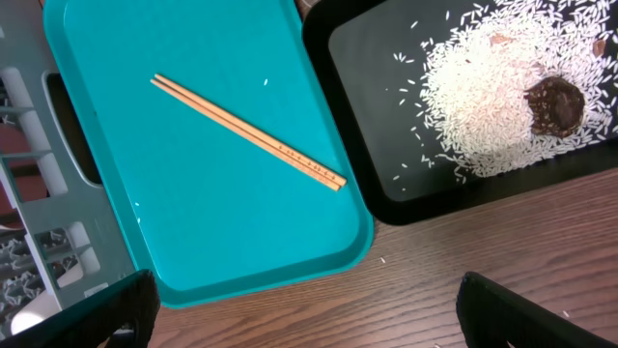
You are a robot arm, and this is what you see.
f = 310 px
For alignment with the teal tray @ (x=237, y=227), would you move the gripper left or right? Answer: Left, no doubt.
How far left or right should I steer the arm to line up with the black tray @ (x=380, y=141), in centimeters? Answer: Maybe 6.5 centimeters to the right.
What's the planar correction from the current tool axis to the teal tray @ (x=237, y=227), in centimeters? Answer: It's 7.7 centimeters to the left and 12.7 centimeters down in the gripper's frame.
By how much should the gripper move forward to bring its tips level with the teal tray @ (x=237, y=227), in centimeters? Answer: About 21.6 centimeters along the axis.
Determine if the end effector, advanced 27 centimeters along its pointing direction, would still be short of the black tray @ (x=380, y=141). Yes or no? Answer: No.
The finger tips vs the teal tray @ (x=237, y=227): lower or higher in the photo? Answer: In the photo, the finger tips appear lower than the teal tray @ (x=237, y=227).
